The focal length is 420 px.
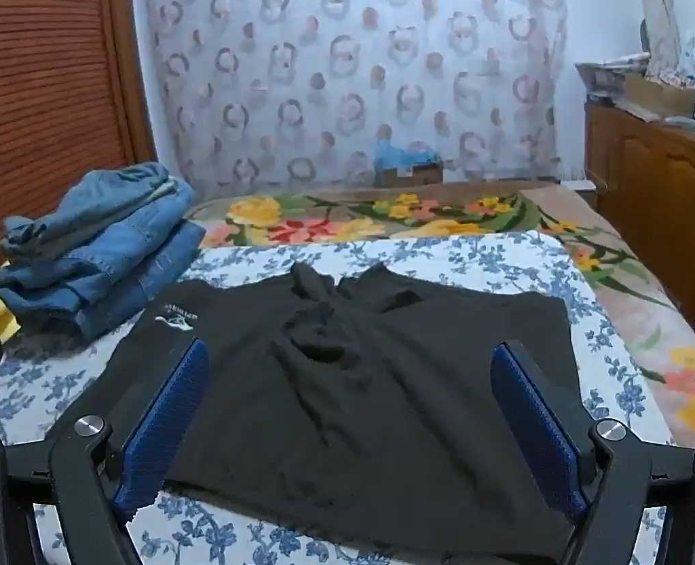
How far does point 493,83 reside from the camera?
1889 mm

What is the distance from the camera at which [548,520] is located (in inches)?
7.22

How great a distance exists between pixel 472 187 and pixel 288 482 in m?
1.450

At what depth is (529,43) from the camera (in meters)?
1.742

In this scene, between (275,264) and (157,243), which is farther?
(275,264)

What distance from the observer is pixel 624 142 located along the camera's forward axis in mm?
1541

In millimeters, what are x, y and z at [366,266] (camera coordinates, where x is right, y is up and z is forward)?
(23, 19, 500)

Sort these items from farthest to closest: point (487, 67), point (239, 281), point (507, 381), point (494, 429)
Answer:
point (487, 67), point (239, 281), point (494, 429), point (507, 381)

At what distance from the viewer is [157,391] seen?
3.38 inches

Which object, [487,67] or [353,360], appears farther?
[487,67]

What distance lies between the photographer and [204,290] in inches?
17.90

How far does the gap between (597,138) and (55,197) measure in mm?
2388

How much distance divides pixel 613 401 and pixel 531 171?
208.8cm

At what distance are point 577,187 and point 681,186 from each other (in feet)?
2.818

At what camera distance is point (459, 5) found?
1.717 m

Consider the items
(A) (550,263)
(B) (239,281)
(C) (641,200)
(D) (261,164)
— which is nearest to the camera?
(A) (550,263)

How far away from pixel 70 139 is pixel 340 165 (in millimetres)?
1473

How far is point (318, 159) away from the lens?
222.5cm

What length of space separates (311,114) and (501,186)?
1133 millimetres

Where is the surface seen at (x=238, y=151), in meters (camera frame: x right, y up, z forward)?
(-0.625, 0.737, 2.243)

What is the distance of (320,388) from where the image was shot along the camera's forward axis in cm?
30.6

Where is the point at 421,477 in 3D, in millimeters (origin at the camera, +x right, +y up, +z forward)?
(45, -121, 237)

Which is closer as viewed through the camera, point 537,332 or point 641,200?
point 537,332
